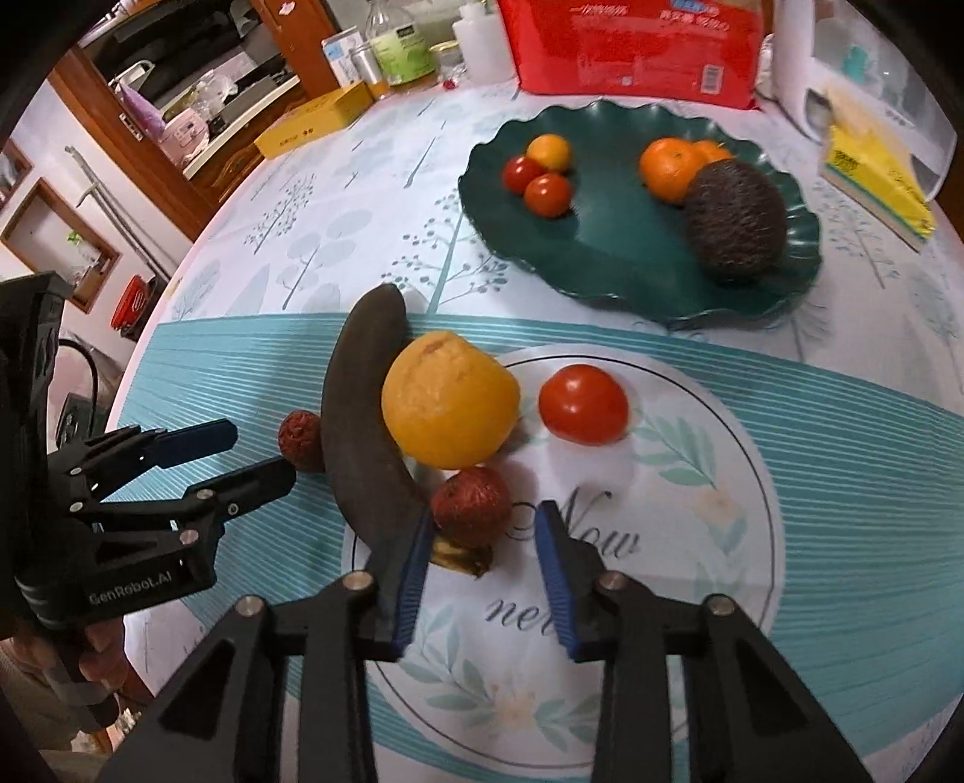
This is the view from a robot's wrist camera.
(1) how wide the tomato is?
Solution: About 3.6 centimetres
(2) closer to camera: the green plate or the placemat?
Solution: The placemat
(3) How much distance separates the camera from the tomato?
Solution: About 13.5 centimetres
